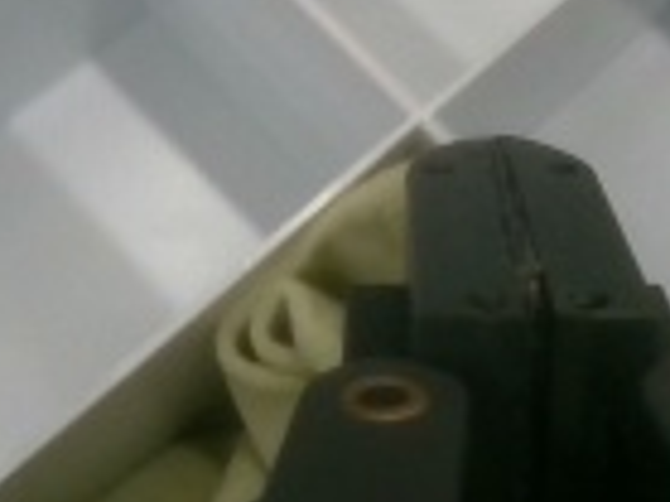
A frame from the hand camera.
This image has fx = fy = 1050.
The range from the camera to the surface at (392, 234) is 10.2 cm.
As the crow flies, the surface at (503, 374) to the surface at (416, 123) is 3.4 cm.
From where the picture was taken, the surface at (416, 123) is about 10.3 cm away.
